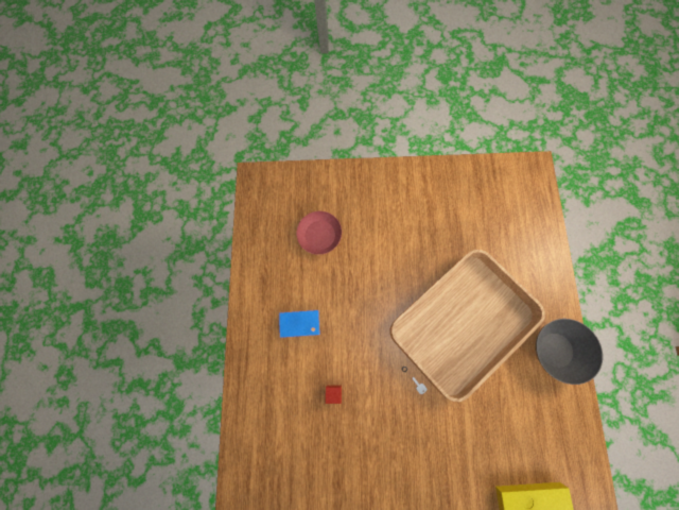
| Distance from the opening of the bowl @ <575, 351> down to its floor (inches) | 2 |
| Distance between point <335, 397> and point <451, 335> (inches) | 13 |
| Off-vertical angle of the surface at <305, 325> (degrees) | 90 |
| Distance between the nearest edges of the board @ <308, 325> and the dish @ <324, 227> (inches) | 6 |
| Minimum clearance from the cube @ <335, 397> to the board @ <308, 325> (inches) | 5 |
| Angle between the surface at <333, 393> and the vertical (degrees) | 89 |
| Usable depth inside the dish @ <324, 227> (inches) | 1 |
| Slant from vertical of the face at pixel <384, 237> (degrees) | 90 |
